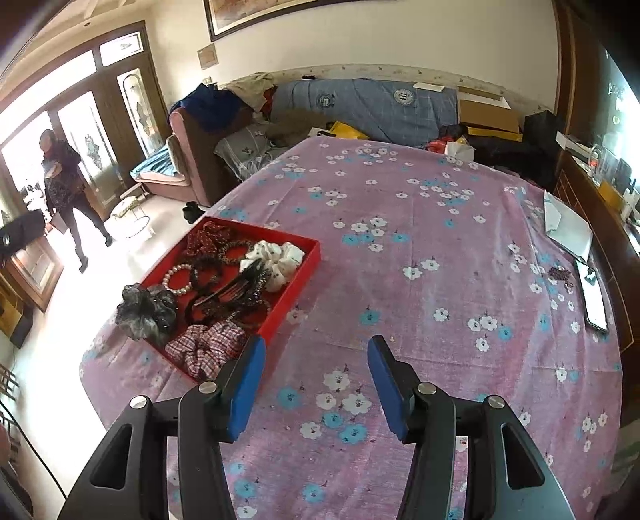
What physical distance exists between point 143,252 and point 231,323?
80.87 inches

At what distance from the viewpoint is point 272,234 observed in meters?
0.364

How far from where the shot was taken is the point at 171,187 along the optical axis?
200.6cm

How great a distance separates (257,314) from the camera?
0.300m

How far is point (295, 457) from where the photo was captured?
0.193 metres

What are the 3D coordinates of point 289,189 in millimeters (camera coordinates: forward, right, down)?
(502, -57, -186)

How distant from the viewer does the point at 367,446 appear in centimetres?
19.4

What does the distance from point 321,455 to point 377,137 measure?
5.493 feet

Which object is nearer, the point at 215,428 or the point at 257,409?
the point at 215,428

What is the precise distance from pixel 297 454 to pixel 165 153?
3141 mm

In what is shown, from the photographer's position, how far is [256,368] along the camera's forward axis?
0.099m

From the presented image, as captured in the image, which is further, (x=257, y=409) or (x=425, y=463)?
(x=257, y=409)

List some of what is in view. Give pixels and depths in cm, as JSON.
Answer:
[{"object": "pink floral cloth", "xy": [400, 248], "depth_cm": 35.8}]

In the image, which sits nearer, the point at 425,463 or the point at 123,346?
the point at 425,463

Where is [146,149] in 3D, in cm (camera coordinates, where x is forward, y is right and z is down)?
(255.9, -244.2, -181.1)

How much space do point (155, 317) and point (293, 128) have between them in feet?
5.776

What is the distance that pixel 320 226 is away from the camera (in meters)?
0.409

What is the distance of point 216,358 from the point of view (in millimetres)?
241
